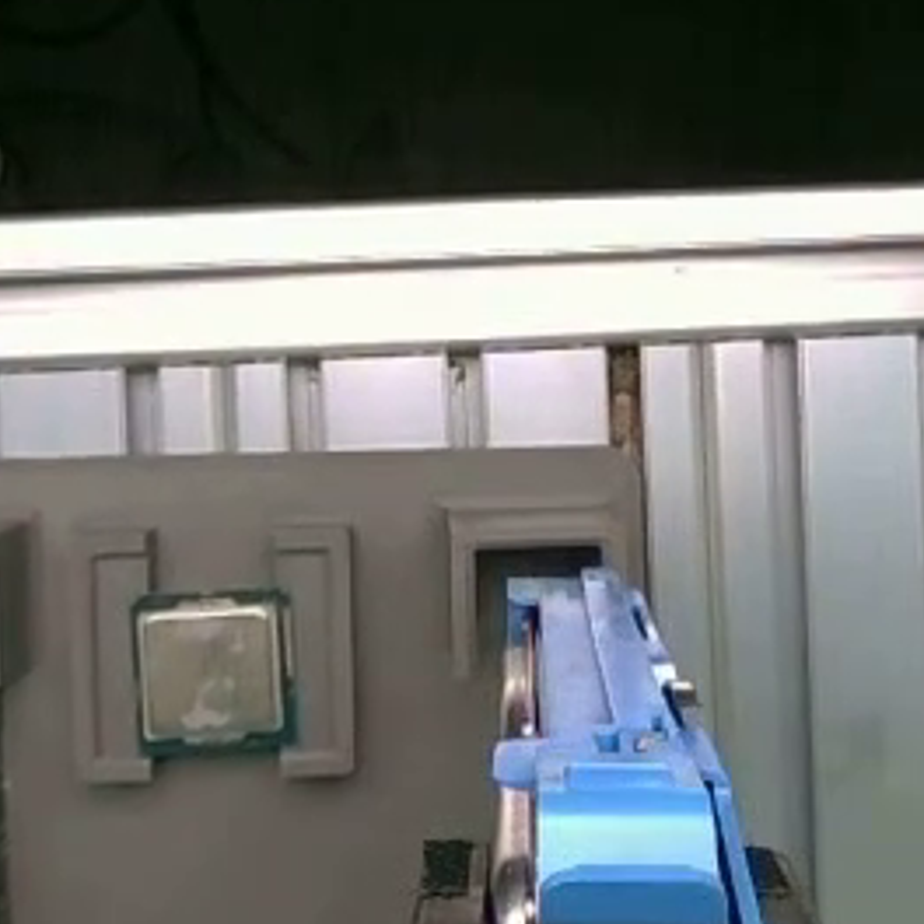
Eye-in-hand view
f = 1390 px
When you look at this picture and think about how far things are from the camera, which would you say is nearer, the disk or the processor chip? The disk
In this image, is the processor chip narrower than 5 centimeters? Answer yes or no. Yes
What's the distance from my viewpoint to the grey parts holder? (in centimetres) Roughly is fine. 33 centimeters
